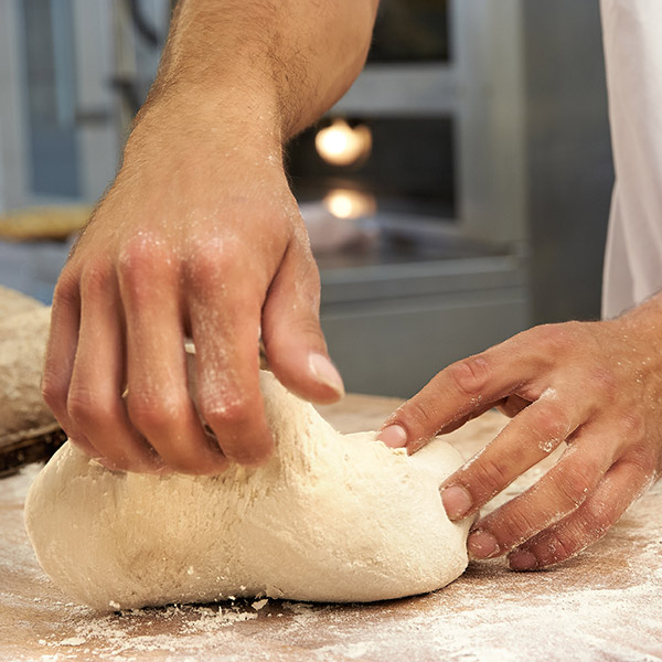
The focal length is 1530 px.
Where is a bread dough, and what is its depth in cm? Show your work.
Position in the image: (254, 521)
Edge pixels: (29, 534), (466, 521)
Span in pixels = sqrt((466 - 29)**2 + (534 - 521)**2) = 437 px
Actual span ~ 19.0 cm
Distance from the camera = focal length * actual span / span in pixels = 1530 * 19.0 / 437 = 66.5 cm
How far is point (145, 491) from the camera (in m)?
0.66
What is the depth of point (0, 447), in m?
0.89
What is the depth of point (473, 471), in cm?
69.5
